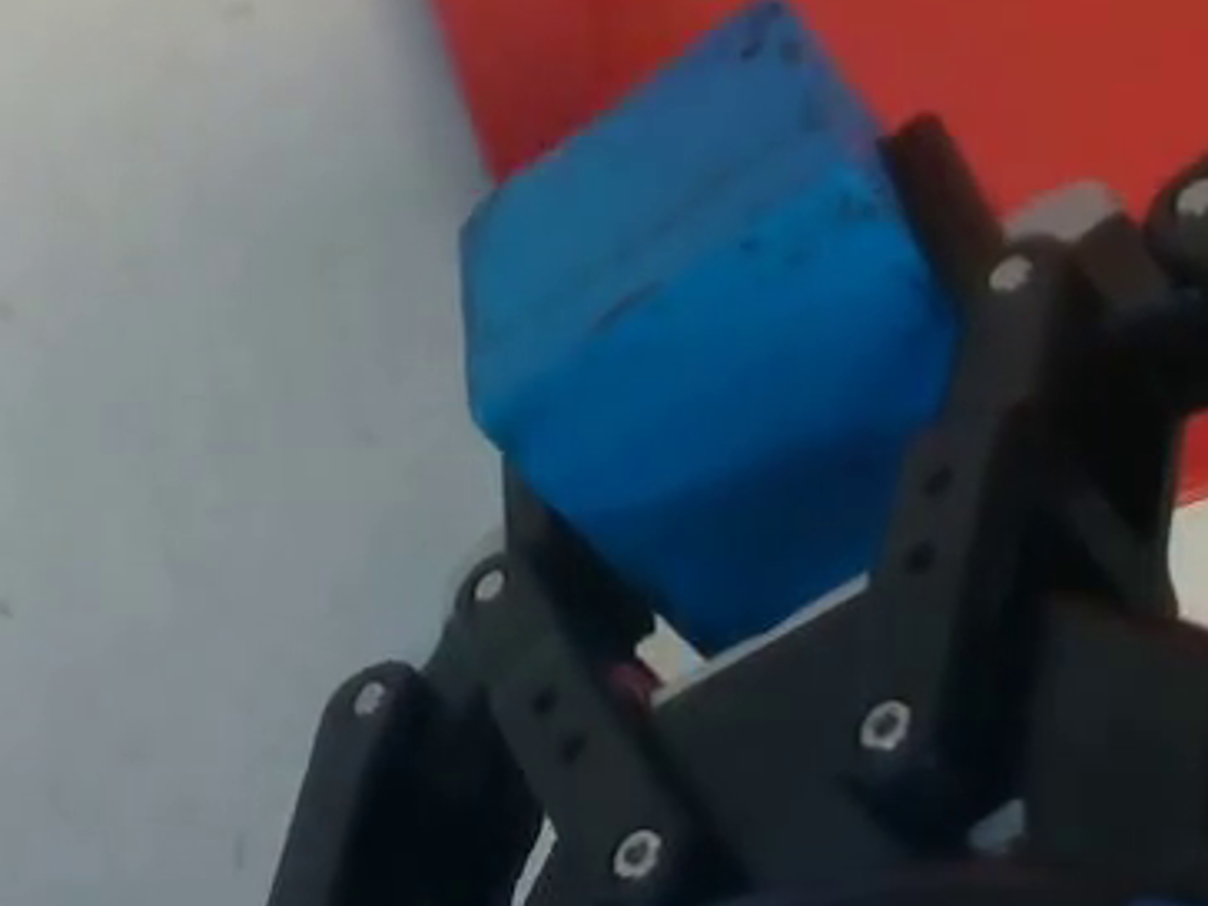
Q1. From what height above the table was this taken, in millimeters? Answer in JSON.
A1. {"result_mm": 338}

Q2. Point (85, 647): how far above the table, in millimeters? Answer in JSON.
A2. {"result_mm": 0}

